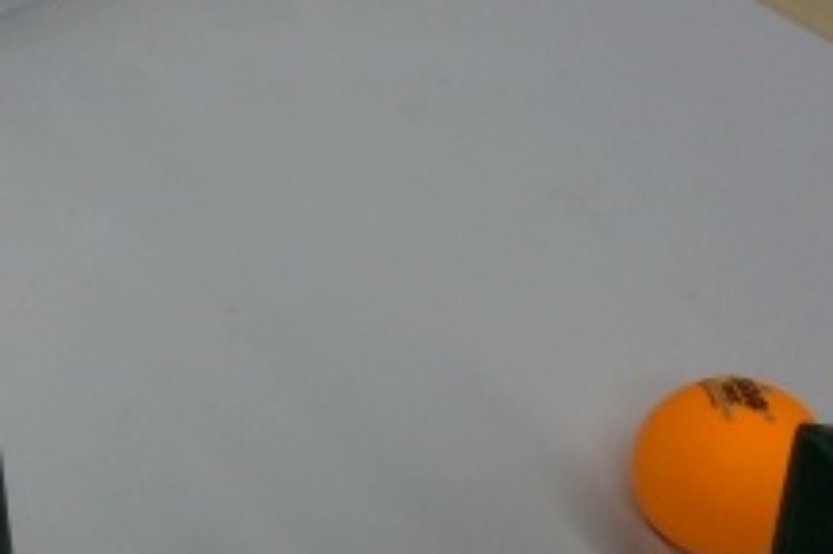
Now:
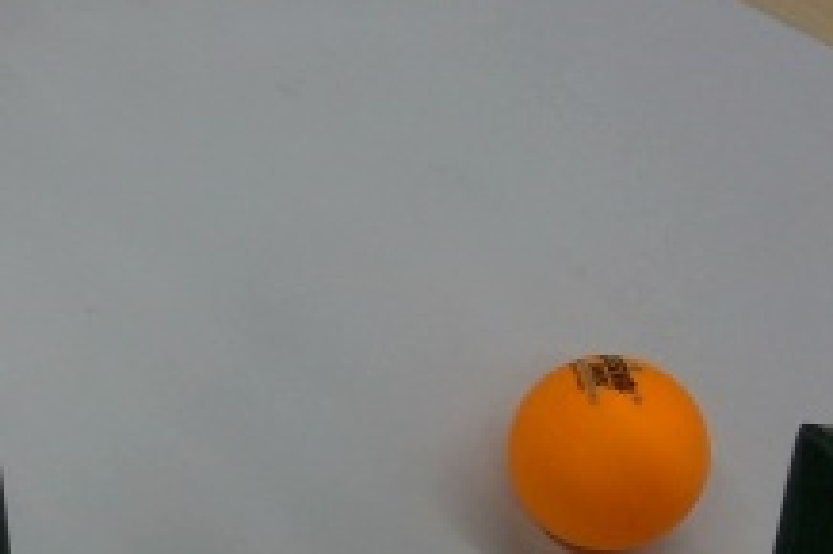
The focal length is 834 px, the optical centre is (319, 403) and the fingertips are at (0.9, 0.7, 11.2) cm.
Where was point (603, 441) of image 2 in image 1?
[731, 456]
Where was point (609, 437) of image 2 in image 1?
[738, 452]
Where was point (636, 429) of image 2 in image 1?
[766, 445]
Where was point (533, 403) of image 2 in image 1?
[659, 417]
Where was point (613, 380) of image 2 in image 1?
[745, 399]
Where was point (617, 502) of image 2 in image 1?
[744, 514]
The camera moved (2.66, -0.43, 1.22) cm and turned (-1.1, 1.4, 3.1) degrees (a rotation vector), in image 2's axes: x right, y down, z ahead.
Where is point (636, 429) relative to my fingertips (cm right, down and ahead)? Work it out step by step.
In image 1: (766, 445)
Lens distortion: small
With the camera's turn undone = (766, 445) rotated by (1.1, -1.4, -3.1) degrees = (741, 405)
Disparity in x = 741 - 636 = 105 px
Pixels from centre = 741 - 319 = 422 px
Depth = (focal length * move right - pixels from centre * move ahead) / disparity = (834 * 2.66 - 422 * 1.22) / 105 = (2218.44 - 514.84) / 105 = 1703.6 / 105 = 16.2 cm
Right of the camera = (x - centre x) * depth / focal length = (636 - 319) * 16.2 / 834 = 6.2 cm
Down from the camera = (y - centre y) * depth / focal length = (429 - 403) * 16.2 / 834 = 0.5 cm
From the fingertips = (right, down, depth) - fingertips = (6.2, 0.5, 16.2) - (0.9, 0.7, 11.2) = (5.3, -0.2, 5.0) cm
Would closing now pinch that exact spot? no
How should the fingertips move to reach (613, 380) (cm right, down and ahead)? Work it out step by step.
In image 1: (745, 399)
Lens distortion: small
With the camera's turn undone = (745, 399) rotated by (1.1, -1.4, -3.1) degrees = (719, 361)
Disparity in x = 719 - 613 = 106 px
Pixels from centre = 719 - 319 = 400 px
Depth = (focal length * move right - pixels from centre * move ahead) / disparity = (834 * 2.66 - 400 * 1.22) / 106 = (2218.44 - 488) / 106 = 1730.44 / 106 = 16.3 cm
Right of the camera = (x - centre x) * depth / focal length = (613 - 319) * 16.3 / 834 = 5.7 cm
Down from the camera = (y - centre y) * depth / focal length = (380 - 403) * 16.3 / 834 = -0.4 cm
From the fingertips = (right, down, depth) - fingertips = (5.7, -0.4, 16.3) - (0.9, 0.7, 11.2) = (4.8, -1.1, 5.1) cm
Would closing now pinch that exact spot? no
